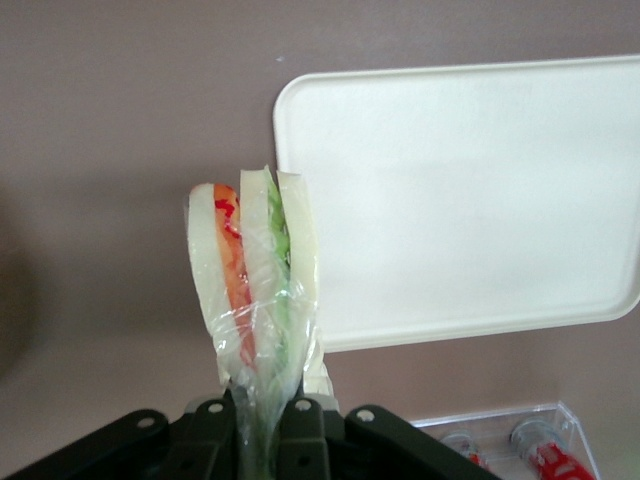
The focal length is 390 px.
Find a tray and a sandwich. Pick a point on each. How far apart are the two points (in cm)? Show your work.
Tray: pixel (469, 200), depth: about 37.9 cm
Sandwich: pixel (255, 285), depth: about 15.9 cm
Gap across the image: about 18.2 cm
Depth gap = 37.9 - 15.9 = 22.0 cm
Straight-line distance = sqrt(gap across the image^2 + depth gap^2) = sqrt(18.2^2 + 22.0^2) = 28.6 cm
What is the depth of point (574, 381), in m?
0.47
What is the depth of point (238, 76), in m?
0.33
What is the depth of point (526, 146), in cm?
36.7
